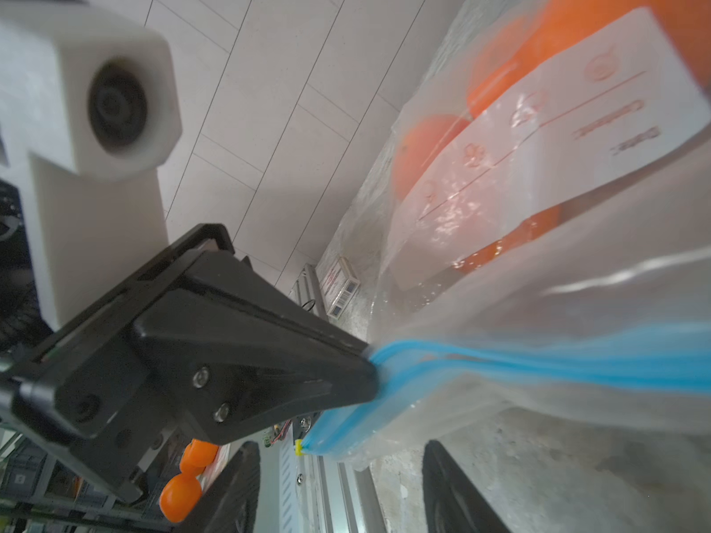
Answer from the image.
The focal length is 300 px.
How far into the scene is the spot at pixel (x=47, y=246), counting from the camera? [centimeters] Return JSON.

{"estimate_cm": 9.0}

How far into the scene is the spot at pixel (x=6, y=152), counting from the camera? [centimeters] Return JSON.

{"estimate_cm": 7.6}

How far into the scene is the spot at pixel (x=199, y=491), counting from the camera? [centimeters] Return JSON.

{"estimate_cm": 58.8}

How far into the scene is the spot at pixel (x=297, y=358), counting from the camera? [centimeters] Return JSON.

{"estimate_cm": 11.0}

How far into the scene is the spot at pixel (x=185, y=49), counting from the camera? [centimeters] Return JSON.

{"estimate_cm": 52.1}

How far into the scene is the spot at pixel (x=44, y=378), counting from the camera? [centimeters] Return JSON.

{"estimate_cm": 8.3}

